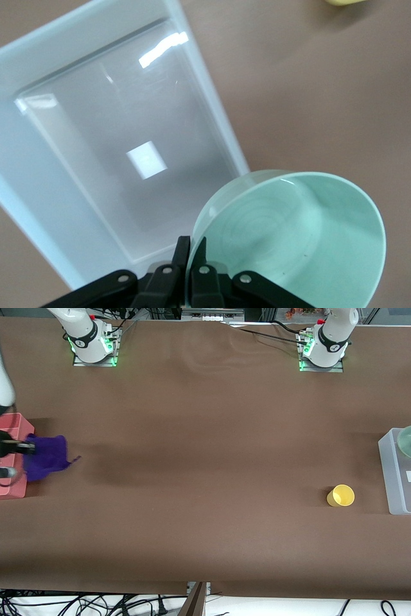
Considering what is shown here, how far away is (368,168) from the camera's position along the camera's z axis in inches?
14.44

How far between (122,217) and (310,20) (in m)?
0.368

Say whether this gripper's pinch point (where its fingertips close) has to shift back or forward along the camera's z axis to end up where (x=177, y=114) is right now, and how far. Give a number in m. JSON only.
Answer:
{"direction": "forward", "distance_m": 0.163}

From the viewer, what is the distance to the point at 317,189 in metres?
0.165

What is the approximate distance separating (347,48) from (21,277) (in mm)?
588

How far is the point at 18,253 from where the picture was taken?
0.383 meters

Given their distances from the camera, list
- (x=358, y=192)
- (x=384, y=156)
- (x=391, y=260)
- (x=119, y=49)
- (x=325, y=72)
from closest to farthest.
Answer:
(x=358, y=192) → (x=119, y=49) → (x=325, y=72) → (x=384, y=156) → (x=391, y=260)

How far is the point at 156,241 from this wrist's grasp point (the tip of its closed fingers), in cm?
24.5

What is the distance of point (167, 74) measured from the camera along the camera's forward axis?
311 mm

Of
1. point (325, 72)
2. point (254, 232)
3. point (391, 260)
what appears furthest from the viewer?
point (391, 260)

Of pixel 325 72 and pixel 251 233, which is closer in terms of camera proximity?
pixel 251 233

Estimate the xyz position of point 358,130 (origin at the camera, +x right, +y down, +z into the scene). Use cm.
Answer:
(21.3, -3.7, 34.8)

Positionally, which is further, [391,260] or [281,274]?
[391,260]

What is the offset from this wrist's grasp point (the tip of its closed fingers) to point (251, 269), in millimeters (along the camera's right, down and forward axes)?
(43, 21, 19)

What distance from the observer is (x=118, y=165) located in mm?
346

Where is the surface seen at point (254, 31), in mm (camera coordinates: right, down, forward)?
(58, -153, 303)

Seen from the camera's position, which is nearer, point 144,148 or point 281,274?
point 281,274

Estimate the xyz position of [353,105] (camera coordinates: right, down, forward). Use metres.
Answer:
(0.200, -0.070, 0.337)

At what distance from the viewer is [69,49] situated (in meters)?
0.259

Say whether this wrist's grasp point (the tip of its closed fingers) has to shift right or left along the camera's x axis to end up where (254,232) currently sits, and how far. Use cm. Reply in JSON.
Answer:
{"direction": "right", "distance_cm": 4.4}

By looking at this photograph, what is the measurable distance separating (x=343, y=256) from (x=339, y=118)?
0.236m

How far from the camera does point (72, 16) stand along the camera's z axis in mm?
201

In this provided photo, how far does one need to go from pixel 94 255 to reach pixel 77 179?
107 mm

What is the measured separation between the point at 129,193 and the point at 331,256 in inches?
10.85

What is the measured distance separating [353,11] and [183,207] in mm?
338

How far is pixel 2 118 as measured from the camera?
298mm

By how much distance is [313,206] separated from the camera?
6.90 inches
